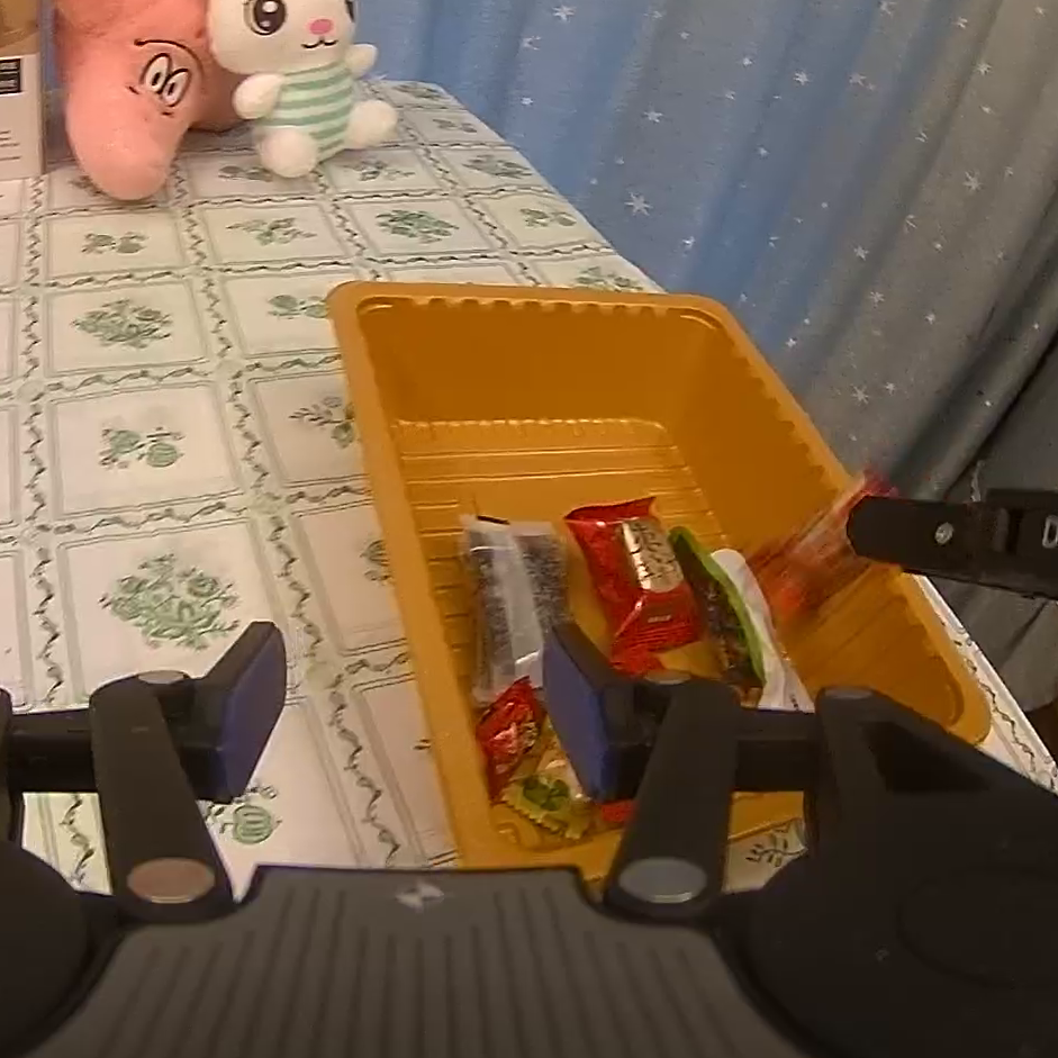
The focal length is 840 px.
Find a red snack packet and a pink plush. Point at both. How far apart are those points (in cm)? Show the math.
Red snack packet: at (642, 590), depth ≈ 32.6 cm
Pink plush: at (143, 78), depth ≈ 52.2 cm
Gap across the image ≈ 41.8 cm
Depth gap = 52.2 − 32.6 = 19.6 cm
Distance = √(gap across the image² + depth gap²) = √(41.8² + 19.6²) = 46.2 cm
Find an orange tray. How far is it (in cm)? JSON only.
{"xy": [505, 403], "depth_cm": 42.5}
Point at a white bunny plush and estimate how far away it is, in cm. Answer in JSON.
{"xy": [280, 12], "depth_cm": 50.9}
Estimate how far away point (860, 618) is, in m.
0.317
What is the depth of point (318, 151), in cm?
58.1
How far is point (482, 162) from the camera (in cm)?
65.7
